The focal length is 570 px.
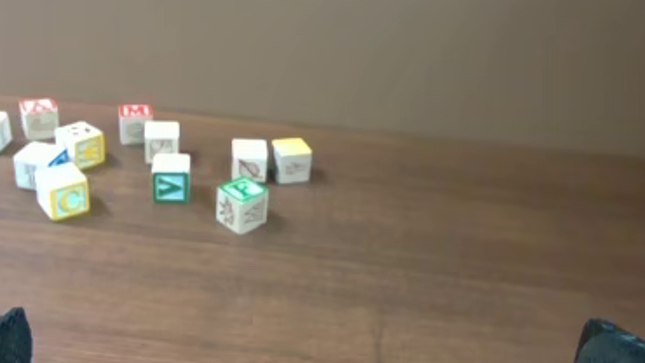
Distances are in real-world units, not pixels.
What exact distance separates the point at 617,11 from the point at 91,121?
559 mm

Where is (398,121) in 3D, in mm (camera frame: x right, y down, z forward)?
(85, -69, 641)

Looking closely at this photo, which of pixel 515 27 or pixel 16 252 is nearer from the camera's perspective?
pixel 16 252

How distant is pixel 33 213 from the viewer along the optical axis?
42.9 cm

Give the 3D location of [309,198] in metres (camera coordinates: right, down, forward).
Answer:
(-0.012, 0.014, 0.498)

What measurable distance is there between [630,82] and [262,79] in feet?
1.322

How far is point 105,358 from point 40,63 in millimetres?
406

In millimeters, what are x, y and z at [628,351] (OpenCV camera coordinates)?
(44, 24, 84)

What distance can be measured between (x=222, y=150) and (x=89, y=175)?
127 mm

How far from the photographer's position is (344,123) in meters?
0.641

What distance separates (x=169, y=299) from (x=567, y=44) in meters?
0.481

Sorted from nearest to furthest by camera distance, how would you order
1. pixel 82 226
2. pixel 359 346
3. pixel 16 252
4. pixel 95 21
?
pixel 359 346
pixel 16 252
pixel 82 226
pixel 95 21

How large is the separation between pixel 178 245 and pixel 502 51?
15.61 inches

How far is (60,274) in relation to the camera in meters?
0.376

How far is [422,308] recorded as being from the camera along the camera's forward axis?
39.3cm

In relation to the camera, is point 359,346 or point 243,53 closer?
point 359,346

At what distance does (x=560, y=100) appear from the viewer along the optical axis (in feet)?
2.071

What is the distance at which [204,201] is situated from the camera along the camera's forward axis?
472 mm

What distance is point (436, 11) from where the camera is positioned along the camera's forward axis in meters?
0.580

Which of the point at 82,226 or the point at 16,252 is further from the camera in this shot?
the point at 82,226

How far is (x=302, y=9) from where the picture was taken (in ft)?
1.893

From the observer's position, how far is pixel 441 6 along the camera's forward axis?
1.894ft

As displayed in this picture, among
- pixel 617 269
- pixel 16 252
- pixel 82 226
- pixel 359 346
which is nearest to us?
pixel 359 346
